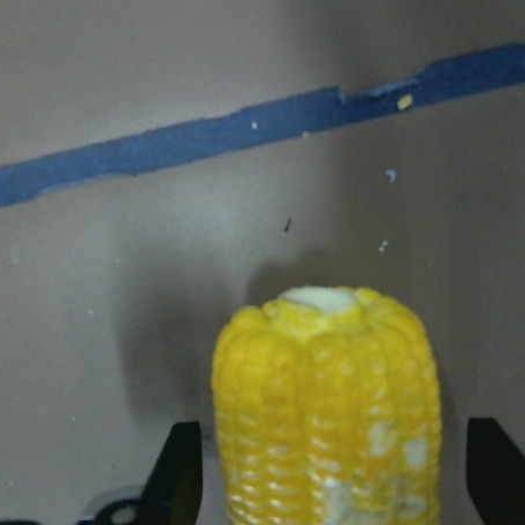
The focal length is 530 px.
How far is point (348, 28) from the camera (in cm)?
12.1
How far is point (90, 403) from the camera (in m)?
0.144
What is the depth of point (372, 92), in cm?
12.5
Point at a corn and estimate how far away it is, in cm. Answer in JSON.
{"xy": [326, 380], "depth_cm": 10.8}
